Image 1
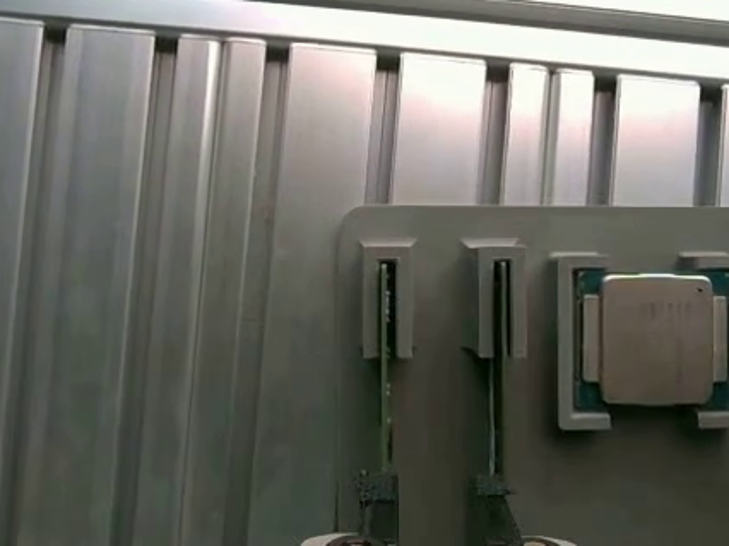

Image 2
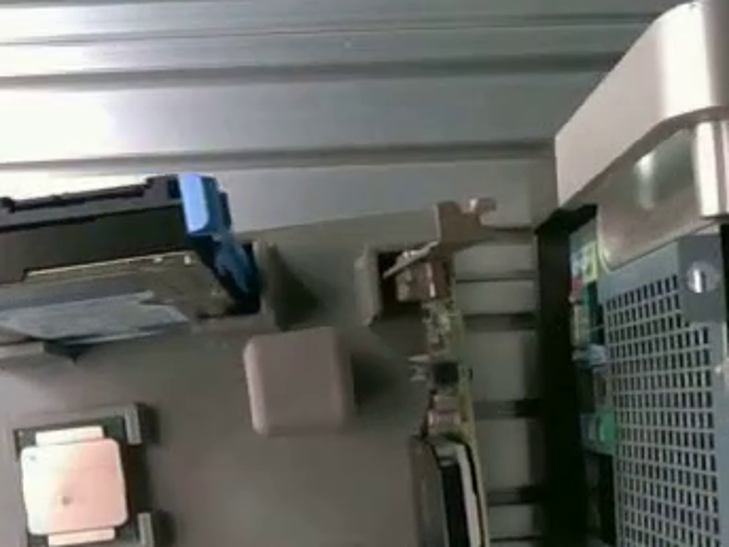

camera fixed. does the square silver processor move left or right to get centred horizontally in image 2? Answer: right
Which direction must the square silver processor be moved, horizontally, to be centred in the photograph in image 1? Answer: left
